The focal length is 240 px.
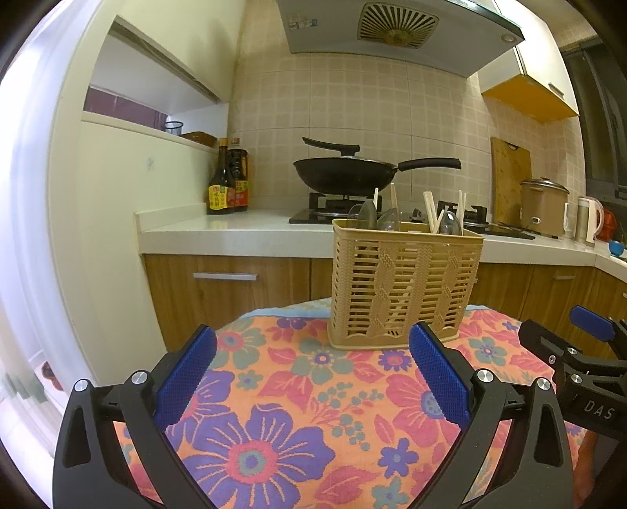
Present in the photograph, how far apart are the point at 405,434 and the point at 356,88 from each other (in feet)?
3.76

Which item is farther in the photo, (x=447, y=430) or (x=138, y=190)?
(x=138, y=190)

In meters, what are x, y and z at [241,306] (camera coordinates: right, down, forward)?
(-0.152, 0.099, 0.489)

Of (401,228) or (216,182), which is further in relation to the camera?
(216,182)

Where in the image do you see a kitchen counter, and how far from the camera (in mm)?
(234, 231), 432 mm

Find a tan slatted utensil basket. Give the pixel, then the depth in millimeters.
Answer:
(403,285), 249 millimeters

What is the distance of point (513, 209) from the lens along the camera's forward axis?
0.90m

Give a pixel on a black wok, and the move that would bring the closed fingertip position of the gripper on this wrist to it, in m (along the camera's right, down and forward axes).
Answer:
(345, 172), offset (0.084, -0.260, 0.461)

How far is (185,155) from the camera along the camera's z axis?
0.61 meters

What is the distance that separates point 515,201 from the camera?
890mm

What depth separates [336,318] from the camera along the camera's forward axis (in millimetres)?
270

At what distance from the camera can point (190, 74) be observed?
0.54m

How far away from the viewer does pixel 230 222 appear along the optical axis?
1.848ft

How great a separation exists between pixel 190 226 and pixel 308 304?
328 mm

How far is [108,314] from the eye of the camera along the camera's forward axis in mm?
344

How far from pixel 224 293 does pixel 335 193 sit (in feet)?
1.34

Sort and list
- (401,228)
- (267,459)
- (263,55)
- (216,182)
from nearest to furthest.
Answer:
(267,459) → (401,228) → (216,182) → (263,55)

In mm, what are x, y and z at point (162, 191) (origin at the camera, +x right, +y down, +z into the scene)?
(-398, -180, 527)

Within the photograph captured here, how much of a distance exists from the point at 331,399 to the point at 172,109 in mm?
1216

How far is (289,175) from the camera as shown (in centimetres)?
97.1
